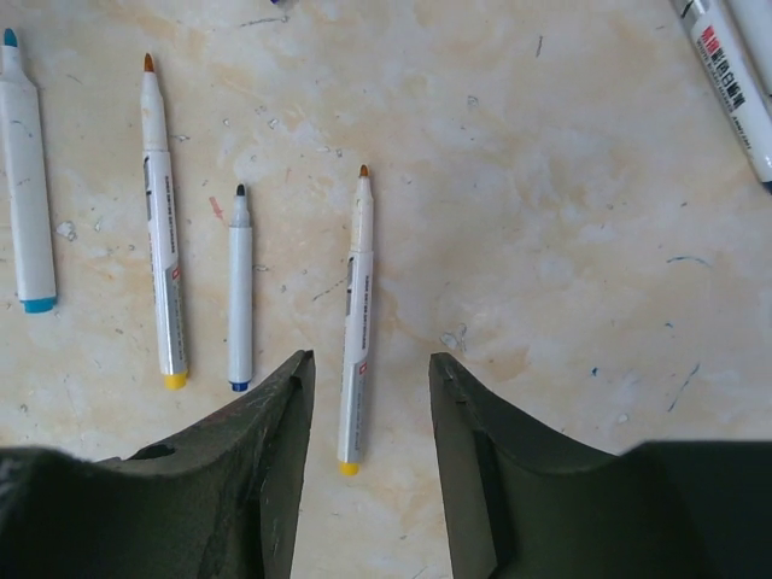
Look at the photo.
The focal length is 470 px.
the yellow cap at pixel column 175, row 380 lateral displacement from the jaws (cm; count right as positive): -9
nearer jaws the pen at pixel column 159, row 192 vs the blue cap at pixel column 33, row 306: pen
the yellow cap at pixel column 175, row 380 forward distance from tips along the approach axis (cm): 2
